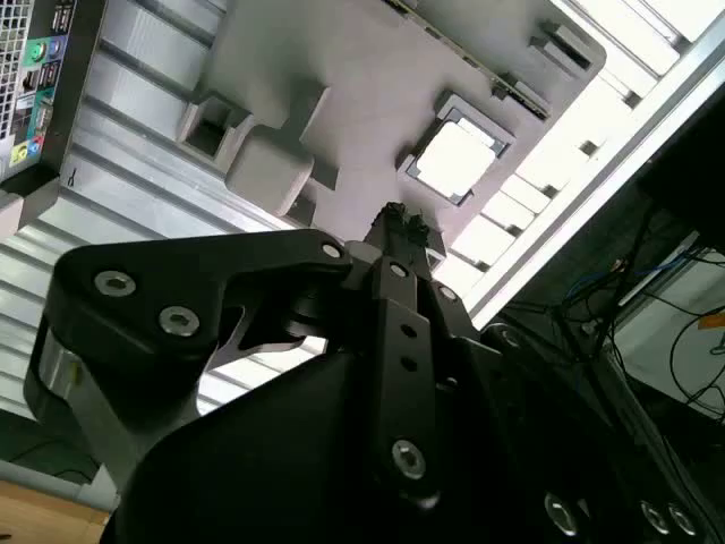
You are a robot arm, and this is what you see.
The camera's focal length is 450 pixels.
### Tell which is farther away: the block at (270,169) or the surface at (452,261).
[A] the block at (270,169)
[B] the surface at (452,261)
[B] the surface at (452,261)

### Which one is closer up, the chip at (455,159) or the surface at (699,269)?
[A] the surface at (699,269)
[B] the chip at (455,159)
[B] the chip at (455,159)

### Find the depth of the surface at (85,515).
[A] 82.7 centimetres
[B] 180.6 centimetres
[A] 82.7 centimetres

